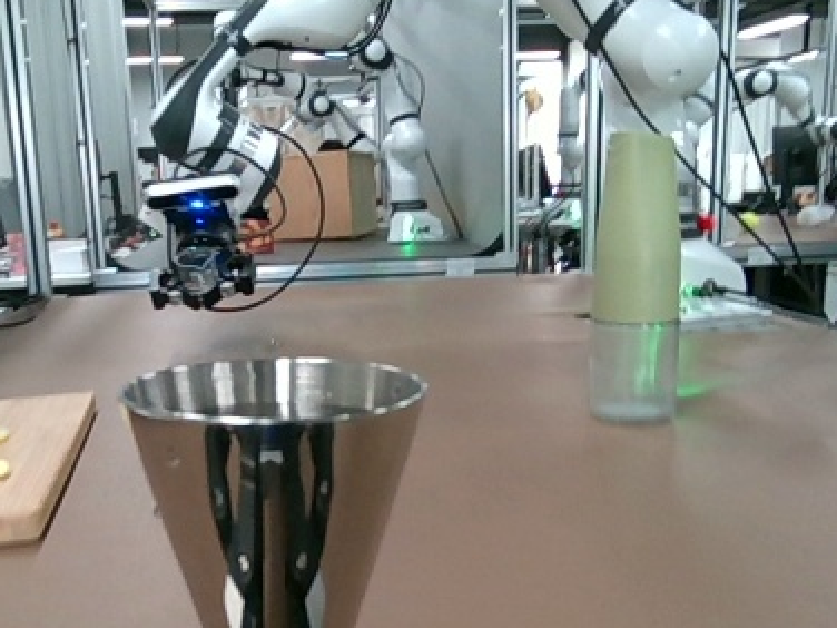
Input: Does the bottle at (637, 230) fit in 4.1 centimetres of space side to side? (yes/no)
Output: no
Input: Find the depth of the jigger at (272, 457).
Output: 11.2 centimetres
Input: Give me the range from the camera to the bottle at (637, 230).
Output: 68.3 centimetres
